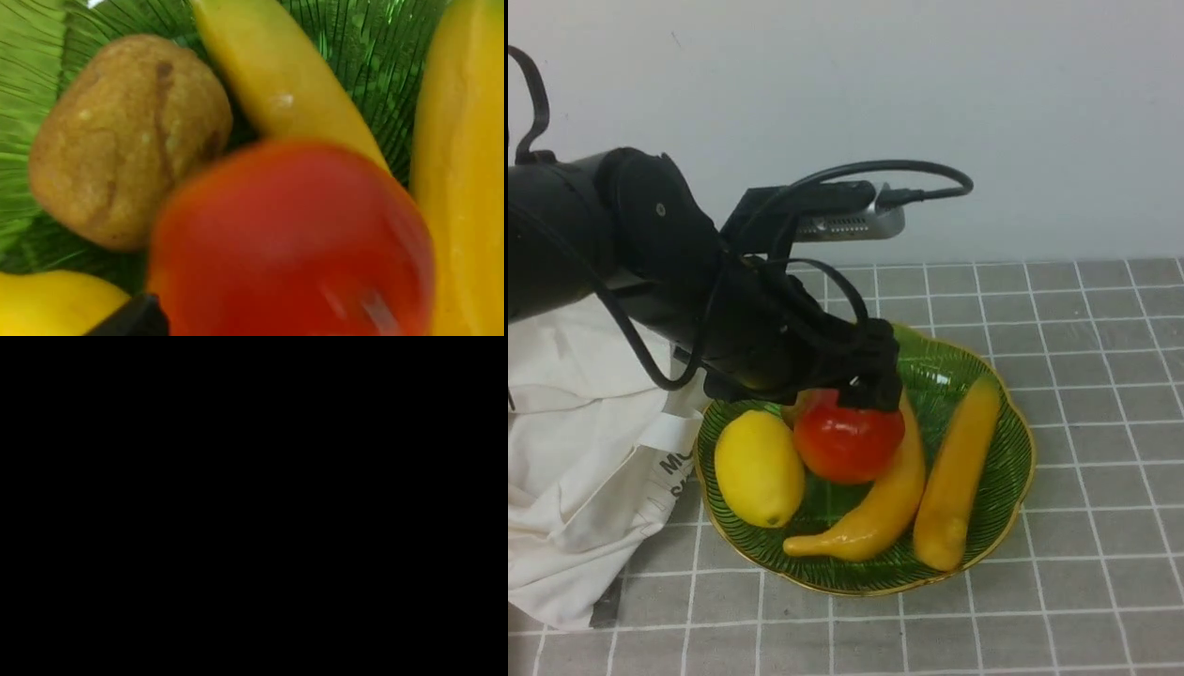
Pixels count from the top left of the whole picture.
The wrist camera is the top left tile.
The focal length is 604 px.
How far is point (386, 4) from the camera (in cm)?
22.3
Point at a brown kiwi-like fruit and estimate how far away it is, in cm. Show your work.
Location: (121, 136)
Edges: (60, 223), (197, 57)
Apparent size = sqrt((197 - 60)^2 + (223 - 57)^2) = 215 px
Real size: about 6.2 cm
Distance = focal length * real size / apparent size = 604 * 6.2 / 215 = 17.4 cm
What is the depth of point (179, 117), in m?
0.170
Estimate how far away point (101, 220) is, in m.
0.162
